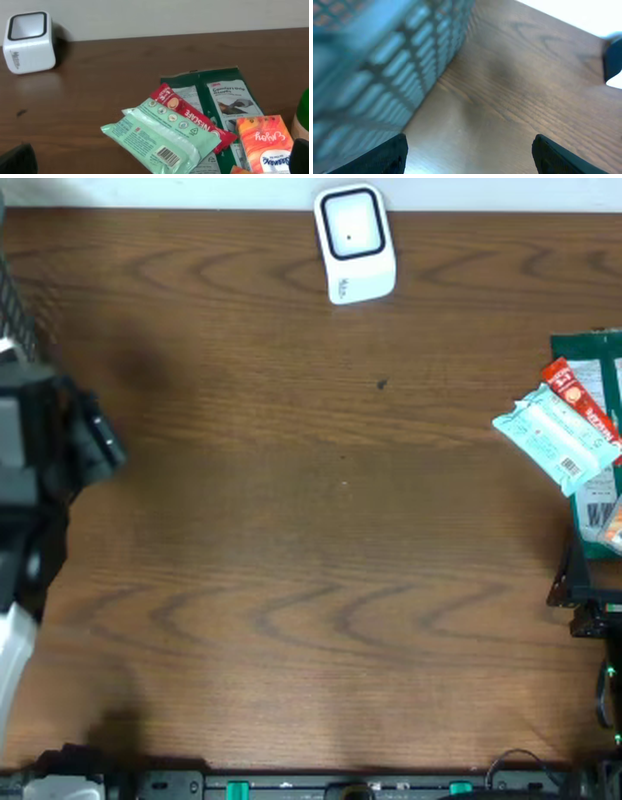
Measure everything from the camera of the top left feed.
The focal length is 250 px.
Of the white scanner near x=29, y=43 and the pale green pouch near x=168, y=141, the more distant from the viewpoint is the white scanner.
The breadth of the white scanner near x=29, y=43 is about 9 centimetres.
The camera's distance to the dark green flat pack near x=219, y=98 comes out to 37 centimetres.
